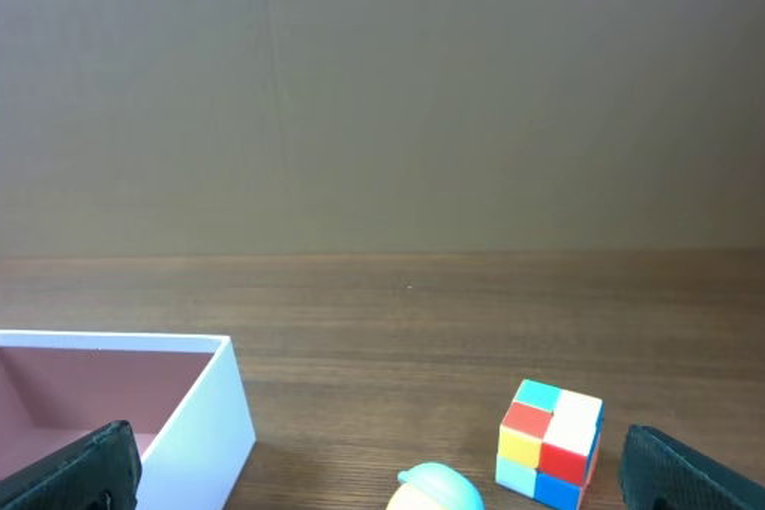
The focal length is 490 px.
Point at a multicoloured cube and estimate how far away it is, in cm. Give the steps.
Position in the image: (549, 429)
Opposite edges: (533, 497), (563, 391)
Size in the image = √((563 − 533)² + (497 − 391)²) = 110 px
Physical size ≈ 6.6 cm
Depth = focal length × physical size / size in the image = 490 × 6.6 / 110 = 29.4 cm
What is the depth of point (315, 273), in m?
0.599
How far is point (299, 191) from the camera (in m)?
0.624
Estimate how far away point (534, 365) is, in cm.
41.2
